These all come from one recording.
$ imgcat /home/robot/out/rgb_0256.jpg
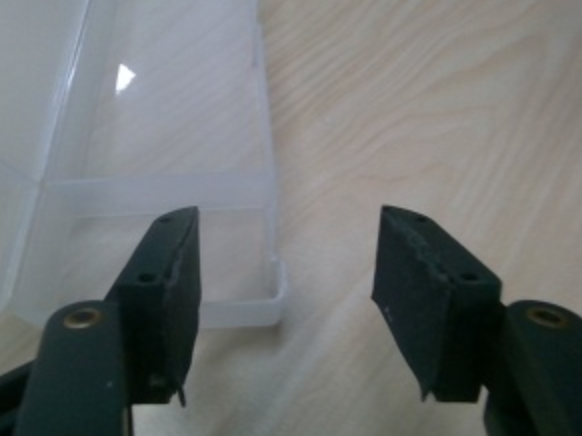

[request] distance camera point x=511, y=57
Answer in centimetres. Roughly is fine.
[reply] about 20 centimeters
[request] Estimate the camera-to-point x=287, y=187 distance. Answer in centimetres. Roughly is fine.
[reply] about 16 centimeters
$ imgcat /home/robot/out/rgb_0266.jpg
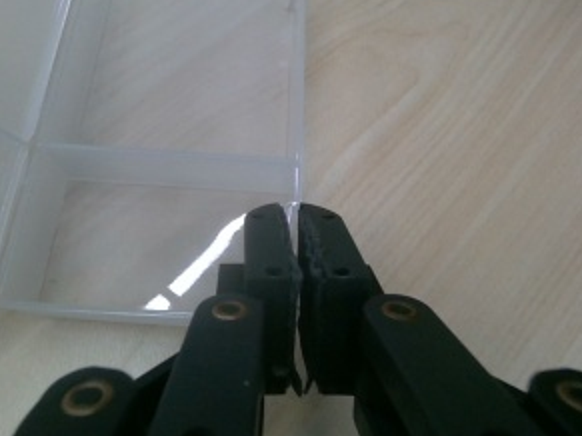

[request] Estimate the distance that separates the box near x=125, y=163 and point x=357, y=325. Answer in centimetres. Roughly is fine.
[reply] about 9 centimeters
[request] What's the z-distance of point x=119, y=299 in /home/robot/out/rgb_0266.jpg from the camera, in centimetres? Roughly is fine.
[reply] about 12 centimeters
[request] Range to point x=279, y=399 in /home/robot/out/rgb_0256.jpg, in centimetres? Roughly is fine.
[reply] about 12 centimeters
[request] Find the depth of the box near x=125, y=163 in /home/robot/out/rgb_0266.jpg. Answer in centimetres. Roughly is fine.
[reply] about 13 centimeters
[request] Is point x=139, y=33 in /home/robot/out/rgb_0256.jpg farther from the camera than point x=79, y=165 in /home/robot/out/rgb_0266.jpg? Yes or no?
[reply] yes
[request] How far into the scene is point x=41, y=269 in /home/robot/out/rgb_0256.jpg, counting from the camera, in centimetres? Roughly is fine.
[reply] about 12 centimeters
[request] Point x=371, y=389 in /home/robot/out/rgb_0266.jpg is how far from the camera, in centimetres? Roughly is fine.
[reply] about 8 centimeters
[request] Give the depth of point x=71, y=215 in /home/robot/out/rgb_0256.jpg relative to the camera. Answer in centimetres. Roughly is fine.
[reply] about 14 centimeters
